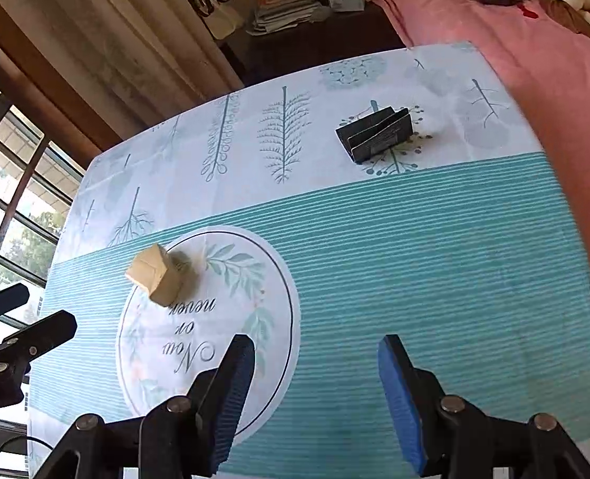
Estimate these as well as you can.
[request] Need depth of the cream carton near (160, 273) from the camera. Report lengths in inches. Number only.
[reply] 10.6
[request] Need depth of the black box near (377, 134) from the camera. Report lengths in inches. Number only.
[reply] 9.6
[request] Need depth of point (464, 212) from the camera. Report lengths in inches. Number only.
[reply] 8.6
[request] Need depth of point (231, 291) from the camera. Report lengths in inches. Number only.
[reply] 10.4
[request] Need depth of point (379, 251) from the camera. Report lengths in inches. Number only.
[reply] 9.1
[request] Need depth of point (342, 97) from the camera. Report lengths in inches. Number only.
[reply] 13.0
